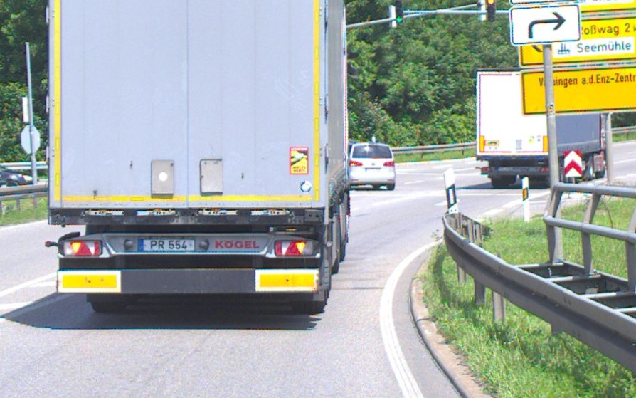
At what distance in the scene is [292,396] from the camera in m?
16.0

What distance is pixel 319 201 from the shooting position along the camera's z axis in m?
21.7

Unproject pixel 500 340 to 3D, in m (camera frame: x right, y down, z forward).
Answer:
(1.34, 1.03, 17.93)

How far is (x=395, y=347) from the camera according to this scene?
65.3 ft

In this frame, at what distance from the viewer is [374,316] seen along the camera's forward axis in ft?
79.1

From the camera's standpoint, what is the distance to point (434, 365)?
1844 cm

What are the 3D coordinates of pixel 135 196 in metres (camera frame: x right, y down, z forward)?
(-1.62, -0.02, 21.60)

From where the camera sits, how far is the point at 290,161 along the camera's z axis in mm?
21607

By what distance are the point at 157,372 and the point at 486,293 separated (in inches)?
267

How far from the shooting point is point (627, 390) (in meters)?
13.1

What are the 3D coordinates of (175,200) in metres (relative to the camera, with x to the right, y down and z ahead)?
(-1.27, 0.01, 21.67)

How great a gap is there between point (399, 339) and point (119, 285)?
2.59 metres

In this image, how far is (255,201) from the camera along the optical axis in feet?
71.0

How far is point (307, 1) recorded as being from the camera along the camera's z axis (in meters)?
21.6
